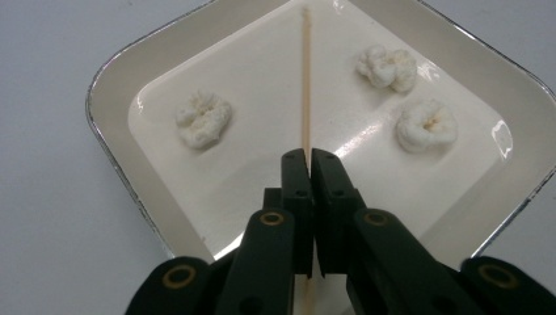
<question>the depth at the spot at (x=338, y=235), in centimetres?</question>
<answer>I'd estimate 7.5 centimetres.</answer>
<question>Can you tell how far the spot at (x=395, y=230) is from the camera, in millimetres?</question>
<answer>About 64 millimetres from the camera.</answer>
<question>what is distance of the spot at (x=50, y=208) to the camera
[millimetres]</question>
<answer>The spot at (x=50, y=208) sits about 116 millimetres away.</answer>
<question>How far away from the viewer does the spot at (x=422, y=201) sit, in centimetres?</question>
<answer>It's roughly 11.2 centimetres from the lens.</answer>
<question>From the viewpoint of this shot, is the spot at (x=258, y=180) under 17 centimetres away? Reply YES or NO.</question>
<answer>YES</answer>
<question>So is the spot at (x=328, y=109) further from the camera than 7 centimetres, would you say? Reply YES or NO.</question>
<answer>YES</answer>
